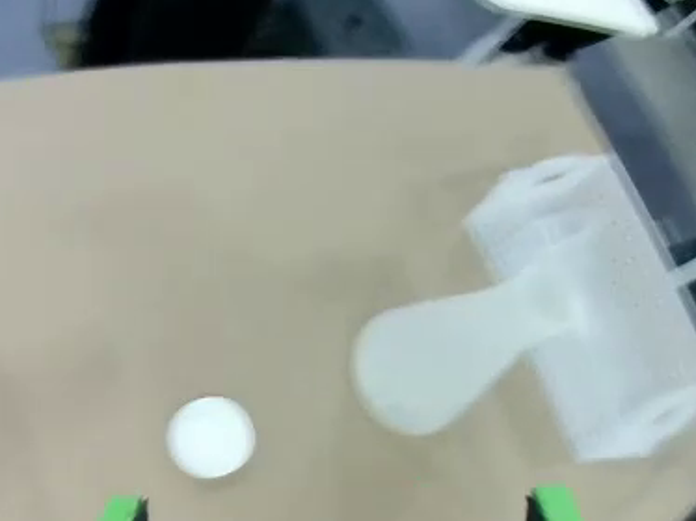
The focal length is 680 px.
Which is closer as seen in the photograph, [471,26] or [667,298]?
[667,298]

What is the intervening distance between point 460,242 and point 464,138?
0.14m

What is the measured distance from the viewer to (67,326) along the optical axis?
0.41 m

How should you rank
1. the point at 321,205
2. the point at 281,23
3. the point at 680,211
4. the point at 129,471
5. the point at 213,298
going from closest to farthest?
1. the point at 129,471
2. the point at 213,298
3. the point at 321,205
4. the point at 281,23
5. the point at 680,211

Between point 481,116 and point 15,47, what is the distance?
124.2cm

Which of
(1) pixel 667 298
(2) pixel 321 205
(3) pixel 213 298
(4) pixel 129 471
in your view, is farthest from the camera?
(1) pixel 667 298

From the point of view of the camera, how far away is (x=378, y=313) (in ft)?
1.81

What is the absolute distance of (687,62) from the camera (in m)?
3.99

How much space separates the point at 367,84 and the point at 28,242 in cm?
38.7

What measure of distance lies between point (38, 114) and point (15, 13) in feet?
4.30

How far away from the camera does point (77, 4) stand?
1.62m

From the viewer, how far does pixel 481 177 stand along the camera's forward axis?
0.70 meters

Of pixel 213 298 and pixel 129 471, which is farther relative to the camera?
pixel 213 298

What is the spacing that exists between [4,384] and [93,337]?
68 millimetres

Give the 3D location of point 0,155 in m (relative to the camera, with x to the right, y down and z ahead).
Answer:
(-0.246, -0.079, 0.434)

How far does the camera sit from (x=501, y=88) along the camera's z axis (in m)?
0.82

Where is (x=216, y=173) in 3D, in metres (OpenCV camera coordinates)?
(-0.104, -0.070, 0.528)

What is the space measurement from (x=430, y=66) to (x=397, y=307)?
357mm

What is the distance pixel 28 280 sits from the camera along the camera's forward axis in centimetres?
40.9

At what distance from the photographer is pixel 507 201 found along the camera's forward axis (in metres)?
0.61

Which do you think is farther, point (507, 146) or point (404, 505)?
point (507, 146)

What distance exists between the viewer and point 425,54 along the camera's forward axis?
2292mm

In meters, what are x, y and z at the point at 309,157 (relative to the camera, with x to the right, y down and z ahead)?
(-0.033, -0.091, 0.588)
